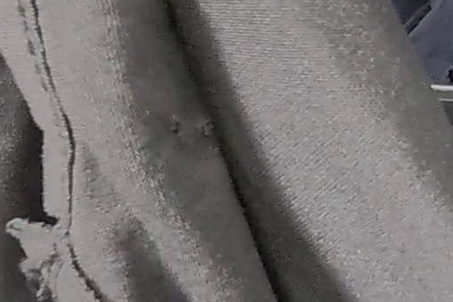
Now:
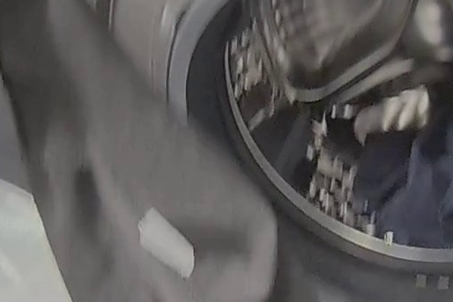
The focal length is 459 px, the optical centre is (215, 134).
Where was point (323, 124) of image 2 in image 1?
out of view
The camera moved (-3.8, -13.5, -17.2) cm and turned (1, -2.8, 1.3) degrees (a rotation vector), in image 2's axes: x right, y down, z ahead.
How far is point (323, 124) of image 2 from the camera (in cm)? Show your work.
Same point in image 1: out of view, so can't triangulate
Estimated depth ≈ 65.3 cm
